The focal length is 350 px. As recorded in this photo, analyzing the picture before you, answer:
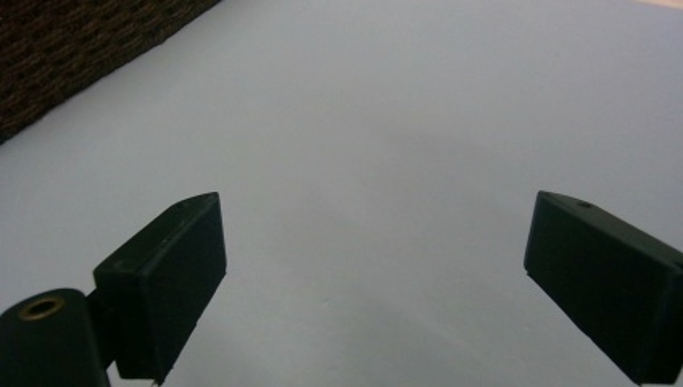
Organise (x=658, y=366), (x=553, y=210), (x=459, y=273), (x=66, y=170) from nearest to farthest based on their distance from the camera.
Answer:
(x=658, y=366), (x=553, y=210), (x=459, y=273), (x=66, y=170)

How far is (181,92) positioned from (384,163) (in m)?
0.18

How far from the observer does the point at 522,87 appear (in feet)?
0.79

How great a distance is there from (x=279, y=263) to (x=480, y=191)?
121 mm

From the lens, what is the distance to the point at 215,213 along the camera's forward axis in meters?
0.09

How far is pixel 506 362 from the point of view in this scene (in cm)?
15.4

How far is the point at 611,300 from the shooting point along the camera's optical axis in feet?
0.22

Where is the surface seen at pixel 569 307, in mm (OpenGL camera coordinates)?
(52, -26, -79)

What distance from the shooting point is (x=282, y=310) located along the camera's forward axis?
17.9 centimetres

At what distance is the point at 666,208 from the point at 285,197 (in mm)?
207

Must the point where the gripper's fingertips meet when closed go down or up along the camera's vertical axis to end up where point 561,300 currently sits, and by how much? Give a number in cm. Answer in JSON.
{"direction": "down", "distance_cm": 1.9}

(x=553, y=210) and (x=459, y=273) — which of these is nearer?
(x=553, y=210)

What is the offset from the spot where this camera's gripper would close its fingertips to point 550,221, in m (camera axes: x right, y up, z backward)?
(0.041, 0.000, 0.029)

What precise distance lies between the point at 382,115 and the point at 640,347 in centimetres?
20.0

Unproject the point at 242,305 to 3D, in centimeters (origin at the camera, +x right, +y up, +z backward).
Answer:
(-5.2, -5.9, -18.4)

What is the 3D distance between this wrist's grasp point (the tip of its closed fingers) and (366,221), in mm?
89

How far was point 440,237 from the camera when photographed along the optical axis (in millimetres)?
189

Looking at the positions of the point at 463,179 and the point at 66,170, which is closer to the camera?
the point at 463,179

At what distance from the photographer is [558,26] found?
272mm

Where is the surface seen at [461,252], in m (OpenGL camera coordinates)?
(0.063, -0.031, -0.183)

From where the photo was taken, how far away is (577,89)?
234 millimetres

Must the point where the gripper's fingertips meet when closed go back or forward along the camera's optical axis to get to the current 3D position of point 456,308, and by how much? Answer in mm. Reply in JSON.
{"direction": "forward", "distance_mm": 56}

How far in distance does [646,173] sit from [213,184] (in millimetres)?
257

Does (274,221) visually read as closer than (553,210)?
No

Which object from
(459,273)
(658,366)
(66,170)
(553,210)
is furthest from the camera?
(66,170)

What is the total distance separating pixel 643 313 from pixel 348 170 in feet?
0.56

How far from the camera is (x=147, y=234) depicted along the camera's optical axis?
0.240 feet
